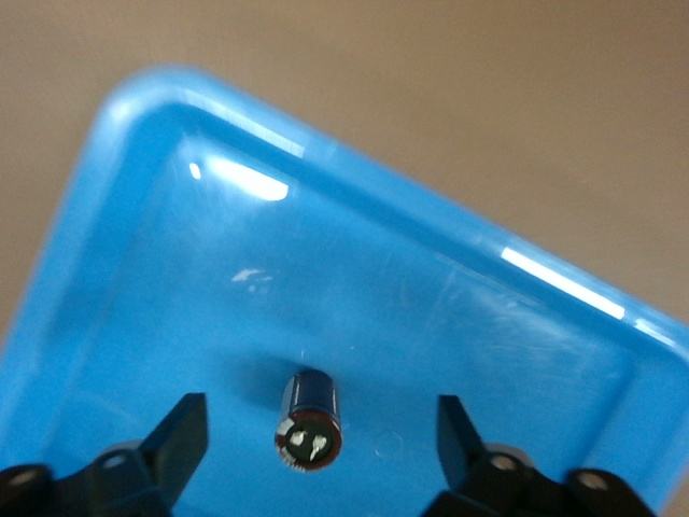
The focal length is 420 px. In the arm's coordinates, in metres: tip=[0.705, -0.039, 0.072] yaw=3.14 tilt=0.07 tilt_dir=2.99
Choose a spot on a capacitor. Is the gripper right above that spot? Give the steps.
Capacitor: pixel (309, 435)
Where the gripper would land: (321, 380)
Error right in the picture ≈ -0.006 m
Error up in the picture ≈ -0.016 m
Picture right, in the arm's axes = (cos(yaw), sin(yaw)) = (cos(3.14), sin(3.14)) = (-1.000, 0.002)
Picture up, in the arm's axes = (-sin(yaw), cos(yaw)) = (-0.002, -1.000)
Move = error right × picture right + error up × picture up = -0.006 × (-1.000, 0.002) + (-0.016) × (-0.002, -1.000) = (0.006, 0.016) m
Target = tip + move = (0.705, -0.039) + (0.006, 0.016) = (0.711, -0.023) m
Distance to move = √(0.006² + 0.016²) = 0.017 m
Lined up (within 0.02 m)? 0.017 < 0.02, so yes
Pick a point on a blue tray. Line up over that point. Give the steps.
Blue tray: pixel (228, 252)
Where the gripper would land: (321, 380)
Error right in the picture ≈ -0.046 m
Error up in the picture ≈ 0.063 m
Picture right, in the arm's axes = (cos(yaw), sin(yaw)) = (cos(3.14), sin(3.14)) = (-1.000, 0.002)
Picture up, in the arm's axes = (-sin(yaw), cos(yaw)) = (-0.002, -1.000)
Move = error right × picture right + error up × picture up = -0.046 × (-1.000, 0.002) + 0.063 × (-0.002, -1.000) = (0.046, -0.063) m
Target = tip + move = (0.705, -0.039) + (0.046, -0.063) = (0.751, -0.102) m
Distance to move = √(0.046² + (-0.063)²) = 0.078 m
Lined up already (within 0.02 m)? 0.078 ≥ 0.02, so no
